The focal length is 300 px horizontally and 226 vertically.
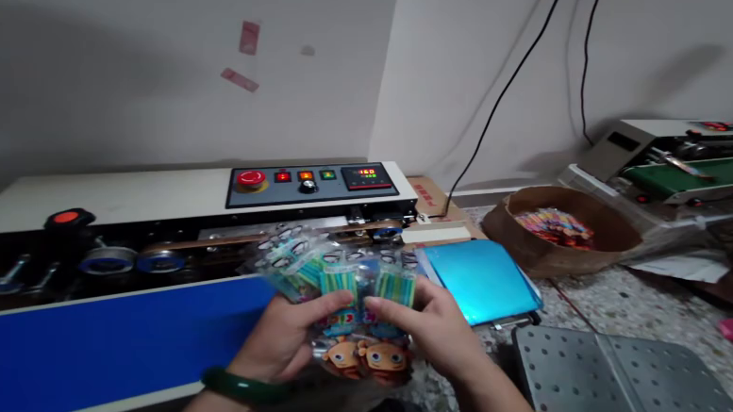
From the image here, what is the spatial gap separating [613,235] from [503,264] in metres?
0.746

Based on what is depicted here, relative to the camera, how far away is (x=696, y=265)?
3.264ft

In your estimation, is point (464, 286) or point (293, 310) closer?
point (293, 310)

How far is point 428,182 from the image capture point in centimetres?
94.5

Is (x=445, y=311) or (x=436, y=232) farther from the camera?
(x=436, y=232)

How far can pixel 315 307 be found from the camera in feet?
0.907

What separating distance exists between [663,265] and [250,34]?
1.497 metres

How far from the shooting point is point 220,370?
0.269 m

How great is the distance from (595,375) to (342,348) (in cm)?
71.4

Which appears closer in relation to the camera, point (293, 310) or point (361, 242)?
point (293, 310)

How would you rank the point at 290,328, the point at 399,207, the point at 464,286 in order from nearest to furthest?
1. the point at 290,328
2. the point at 464,286
3. the point at 399,207

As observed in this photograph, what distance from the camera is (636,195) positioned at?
951mm

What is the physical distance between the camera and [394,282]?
28.7 cm

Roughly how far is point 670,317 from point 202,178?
1.398 m

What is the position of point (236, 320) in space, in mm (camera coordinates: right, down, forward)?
(-150, 174, 389)

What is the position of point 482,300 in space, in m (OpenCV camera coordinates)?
(0.165, 0.173, 0.439)

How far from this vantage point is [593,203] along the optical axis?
102.6 cm

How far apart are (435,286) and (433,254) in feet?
0.678

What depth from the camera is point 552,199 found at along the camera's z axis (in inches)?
42.87

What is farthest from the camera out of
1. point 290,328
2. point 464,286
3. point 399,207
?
point 399,207

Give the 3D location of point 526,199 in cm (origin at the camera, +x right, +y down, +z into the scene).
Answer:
(61.6, -3.3, 110.7)

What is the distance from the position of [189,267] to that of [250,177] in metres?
0.181

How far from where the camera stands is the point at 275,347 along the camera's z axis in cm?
26.7
